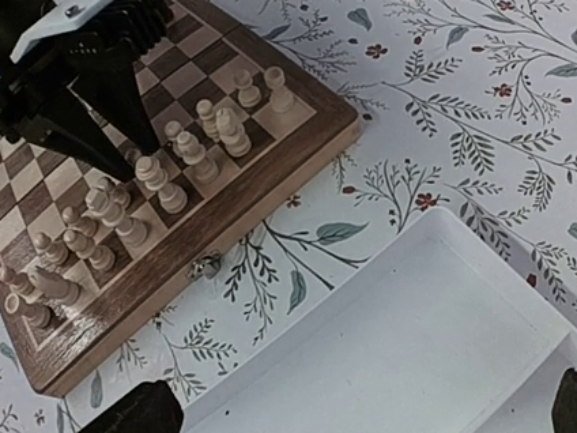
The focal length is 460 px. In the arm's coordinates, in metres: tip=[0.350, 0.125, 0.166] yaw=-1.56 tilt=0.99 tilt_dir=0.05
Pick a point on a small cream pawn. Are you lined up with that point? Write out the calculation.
Small cream pawn: pixel (251, 94)
Spot straight below the gripper: (383, 421)
Offset right in the image ~ -0.083 m
Offset up in the image ~ 0.210 m
Image right, in the arm's axes = (cos(yaw), sin(yaw)) = (cos(-1.56), sin(-1.56)) = (0.011, -1.000)
Image up, in the arm's axes = (-sin(yaw), cos(yaw)) = (1.000, 0.011)
Move = offset right * image right + offset up * image up = -0.083 * (0.011, -1.000) + 0.210 * (1.000, 0.011) = (0.209, 0.085) m
Target = tip + move = (0.350, 0.125) + (0.209, 0.085) = (0.559, 0.210) m
Distance to move = sqrt(0.209**2 + 0.085**2) = 0.226 m
Lined up (within 0.02 m)? 0.226 >= 0.02, so no
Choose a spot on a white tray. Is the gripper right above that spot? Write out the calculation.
White tray: pixel (434, 358)
Spot straight below the gripper: (383, 421)
Offset right in the image ~ 0.029 m
Offset up in the image ~ 0.034 m
Image right, in the arm's axes = (cos(yaw), sin(yaw)) = (cos(-1.56), sin(-1.56)) = (0.011, -1.000)
Image up, in the arm's axes = (-sin(yaw), cos(yaw)) = (1.000, 0.011)
Move = offset right * image right + offset up * image up = 0.029 * (0.011, -1.000) + 0.034 * (1.000, 0.011) = (0.034, -0.029) m
Target = tip + move = (0.350, 0.125) + (0.034, -0.029) = (0.384, 0.096) m
Distance to move = sqrt(0.034**2 + (-0.029)**2) = 0.045 m
Lined up (within 0.02 m)? 0.045 >= 0.02, so no
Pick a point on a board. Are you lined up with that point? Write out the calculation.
Board: pixel (18, 199)
Spot straight below the gripper: (383, 421)
Offset right in the image ~ -0.278 m
Offset up in the image ~ 0.139 m
Image right, in the arm's axes = (cos(yaw), sin(yaw)) = (cos(-1.56), sin(-1.56)) = (0.011, -1.000)
Image up, in the arm's axes = (-sin(yaw), cos(yaw)) = (1.000, 0.011)
Move = offset right * image right + offset up * image up = -0.278 * (0.011, -1.000) + 0.139 * (1.000, 0.011) = (0.136, 0.280) m
Target = tip + move = (0.350, 0.125) + (0.136, 0.280) = (0.486, 0.405) m
Distance to move = sqrt(0.136**2 + 0.280**2) = 0.311 m
Lined up (within 0.02 m)? 0.311 >= 0.02, so no
